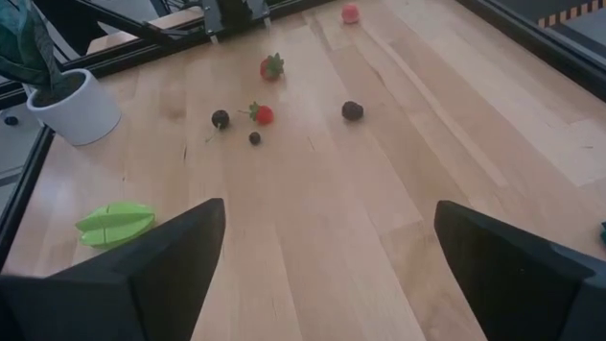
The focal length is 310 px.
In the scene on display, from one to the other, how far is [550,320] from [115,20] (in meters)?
0.670

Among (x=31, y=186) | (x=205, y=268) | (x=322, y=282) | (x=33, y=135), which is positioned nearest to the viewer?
(x=205, y=268)

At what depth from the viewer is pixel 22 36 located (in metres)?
0.377

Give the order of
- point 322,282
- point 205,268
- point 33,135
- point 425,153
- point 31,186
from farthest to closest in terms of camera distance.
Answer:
point 33,135, point 31,186, point 425,153, point 322,282, point 205,268

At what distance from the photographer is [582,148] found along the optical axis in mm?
310

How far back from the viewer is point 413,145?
0.354 metres

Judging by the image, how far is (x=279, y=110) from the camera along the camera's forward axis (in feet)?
1.432

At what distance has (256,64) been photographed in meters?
0.522

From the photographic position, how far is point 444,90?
39.8 centimetres

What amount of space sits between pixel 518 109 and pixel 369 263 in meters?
0.251

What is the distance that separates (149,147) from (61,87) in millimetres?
154

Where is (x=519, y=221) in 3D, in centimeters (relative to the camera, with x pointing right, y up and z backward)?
(19.5, -4.6, -27.9)

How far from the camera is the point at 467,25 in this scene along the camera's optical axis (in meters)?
0.471

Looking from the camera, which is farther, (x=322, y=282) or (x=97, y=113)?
(x=97, y=113)

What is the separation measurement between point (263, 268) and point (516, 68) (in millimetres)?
393

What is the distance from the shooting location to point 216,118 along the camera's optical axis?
0.429 m

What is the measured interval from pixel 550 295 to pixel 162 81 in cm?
60.1

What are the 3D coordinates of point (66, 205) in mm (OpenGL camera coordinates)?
(-311, -45, -408)

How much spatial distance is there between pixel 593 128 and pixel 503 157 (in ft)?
0.316

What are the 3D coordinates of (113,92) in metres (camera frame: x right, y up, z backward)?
(-0.343, 0.141, -0.563)

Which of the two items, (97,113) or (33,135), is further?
(33,135)

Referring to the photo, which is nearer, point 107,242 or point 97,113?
point 107,242

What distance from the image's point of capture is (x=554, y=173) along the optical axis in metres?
0.300
